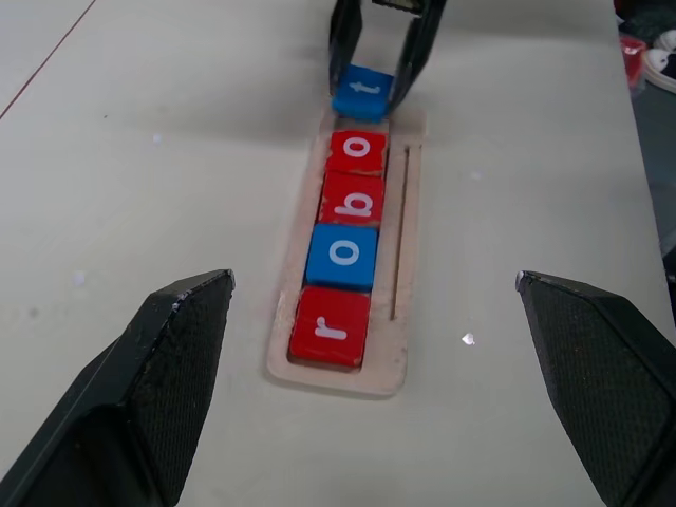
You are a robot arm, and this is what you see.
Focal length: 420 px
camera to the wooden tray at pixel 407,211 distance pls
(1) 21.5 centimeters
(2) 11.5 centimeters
1
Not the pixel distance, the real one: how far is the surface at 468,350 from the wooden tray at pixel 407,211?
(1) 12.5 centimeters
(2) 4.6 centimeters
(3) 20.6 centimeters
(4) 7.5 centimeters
4
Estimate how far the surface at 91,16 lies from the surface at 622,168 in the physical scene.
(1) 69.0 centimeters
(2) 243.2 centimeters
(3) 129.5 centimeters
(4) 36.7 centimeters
4
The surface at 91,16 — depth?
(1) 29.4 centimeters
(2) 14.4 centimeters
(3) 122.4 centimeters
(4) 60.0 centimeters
1
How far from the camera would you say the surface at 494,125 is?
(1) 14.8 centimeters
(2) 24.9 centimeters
2
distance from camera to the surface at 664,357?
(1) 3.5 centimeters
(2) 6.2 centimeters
2
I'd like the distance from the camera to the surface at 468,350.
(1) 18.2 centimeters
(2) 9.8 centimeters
1
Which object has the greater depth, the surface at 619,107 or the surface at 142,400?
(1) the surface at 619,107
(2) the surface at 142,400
1
